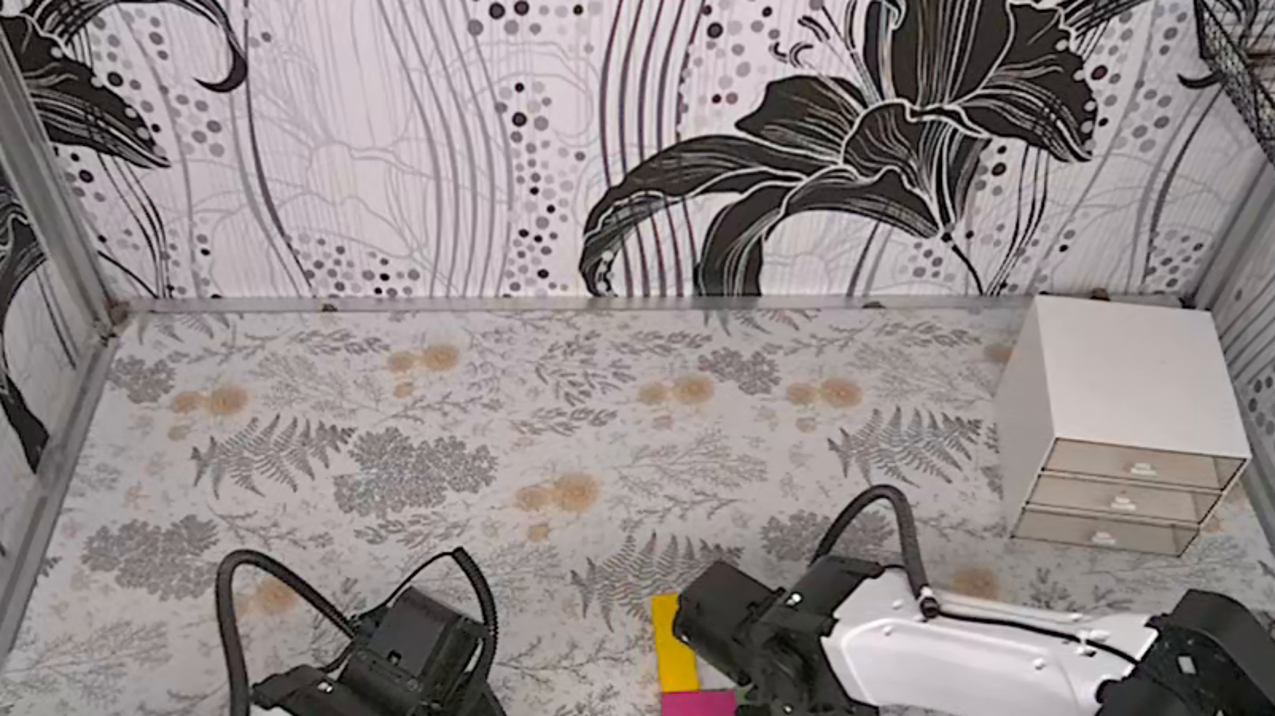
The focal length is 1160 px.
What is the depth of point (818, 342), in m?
1.21
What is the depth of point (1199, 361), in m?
1.00
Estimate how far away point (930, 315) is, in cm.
123.2
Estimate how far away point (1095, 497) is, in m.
0.99
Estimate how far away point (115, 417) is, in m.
1.15
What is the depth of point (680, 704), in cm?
93.8
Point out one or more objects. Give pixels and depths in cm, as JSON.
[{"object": "white drawer box", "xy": [1129, 443], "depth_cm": 92.2}]
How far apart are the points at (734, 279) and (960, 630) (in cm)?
72.0
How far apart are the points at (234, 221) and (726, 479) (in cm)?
56.7
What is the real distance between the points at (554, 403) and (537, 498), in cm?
12.0
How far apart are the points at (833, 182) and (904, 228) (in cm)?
9.9
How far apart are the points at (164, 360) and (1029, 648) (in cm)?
92.6
